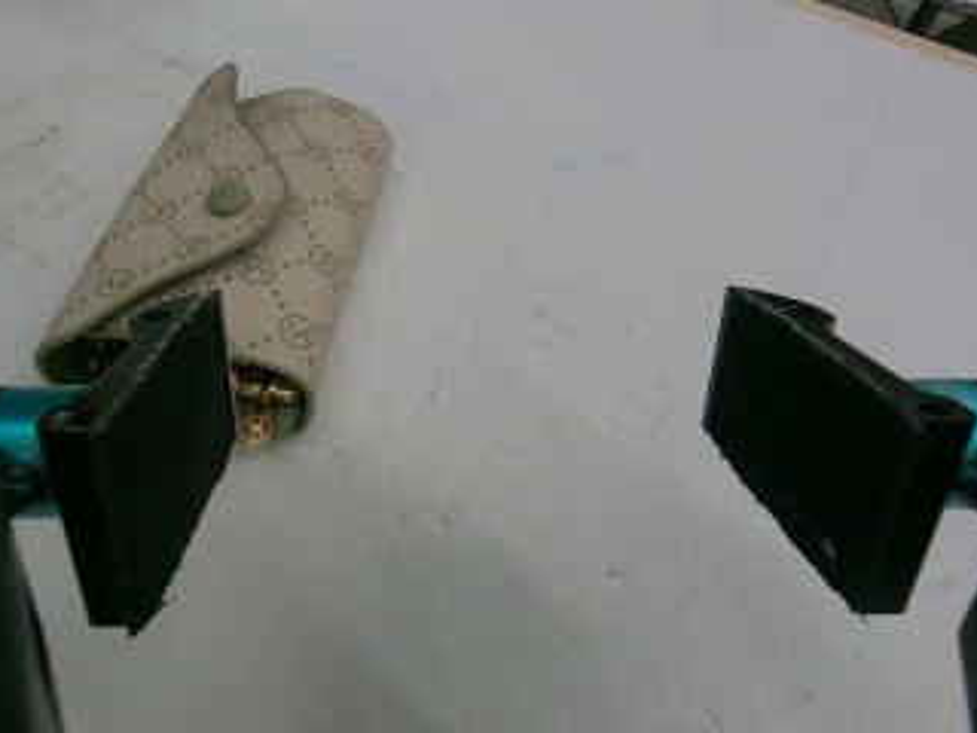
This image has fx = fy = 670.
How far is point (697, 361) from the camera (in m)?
0.182
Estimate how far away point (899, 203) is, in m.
0.236
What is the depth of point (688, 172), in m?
0.235
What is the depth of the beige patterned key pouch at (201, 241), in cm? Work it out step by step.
Physical span ≈ 5.8 cm
Opposite edges: (116, 214), (346, 287)
Apparent span = √((346 − 116)² + (287 − 214)²) = 241 px
Depth = focal length × physical span ÷ apparent span = 670 × 5.8 ÷ 241 = 16.1 cm
